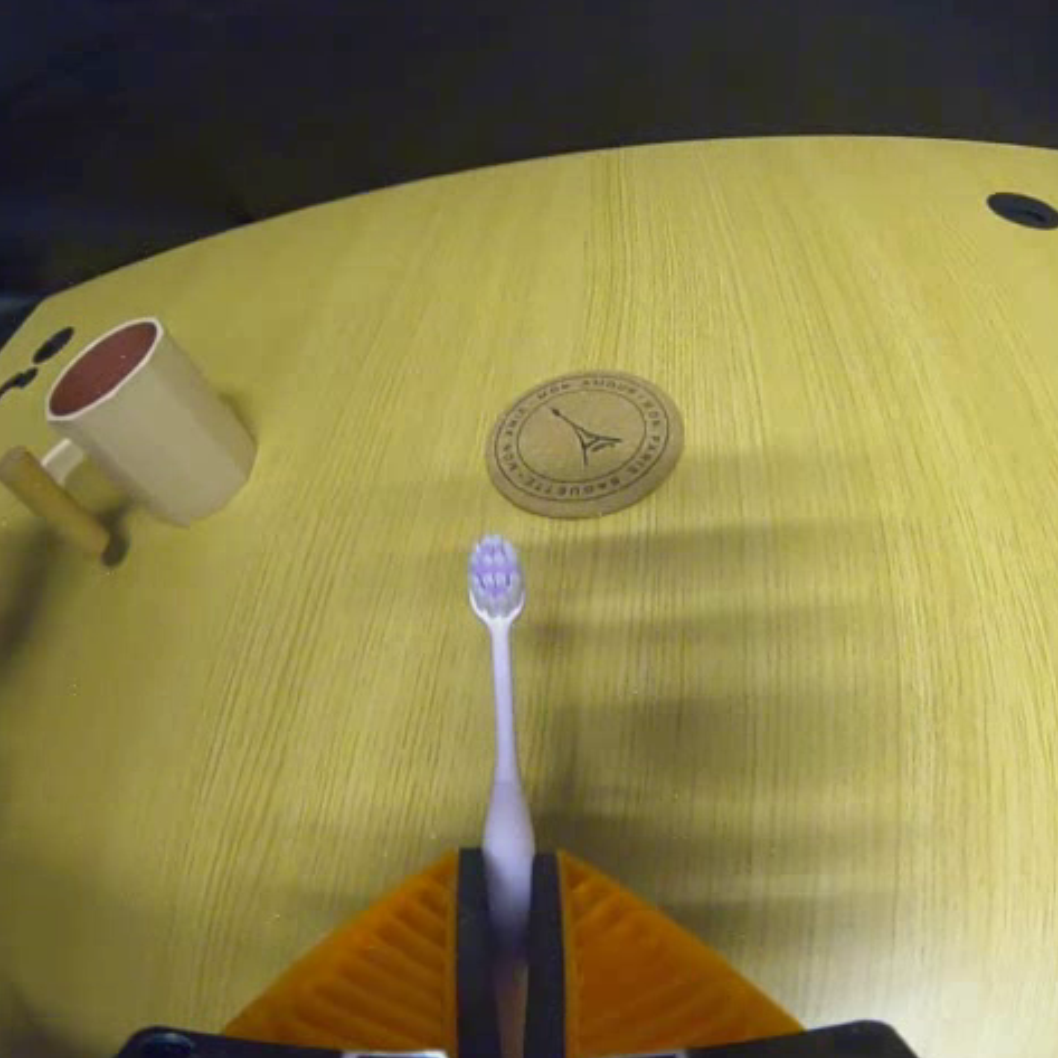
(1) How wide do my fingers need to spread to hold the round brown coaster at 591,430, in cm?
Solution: 9.1 centimeters.
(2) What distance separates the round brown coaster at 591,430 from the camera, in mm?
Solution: 333 millimeters.
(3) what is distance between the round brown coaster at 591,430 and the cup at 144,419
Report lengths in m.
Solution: 0.217 meters.
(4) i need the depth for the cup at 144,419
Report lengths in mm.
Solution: 320 millimeters.
